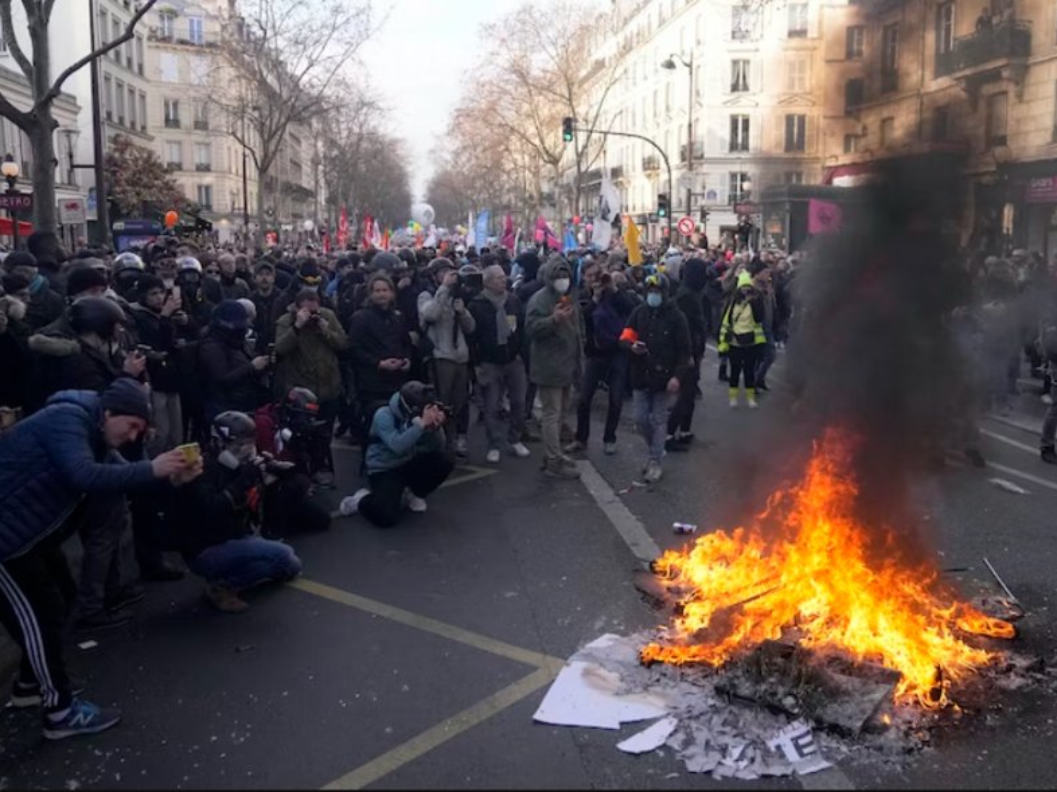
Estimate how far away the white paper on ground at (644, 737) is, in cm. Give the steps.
Edge pixels: (621, 751), (677, 719)
Physical size ≈ 26.6 cm
Size in the image = sqrt((677 - 621)^2 + (751 - 719)^2) = 64 px
Focal length ≈ 970 px
Depth = focal length * physical size / size in the image = 970 * 26.6 / 64 = 403.2 cm
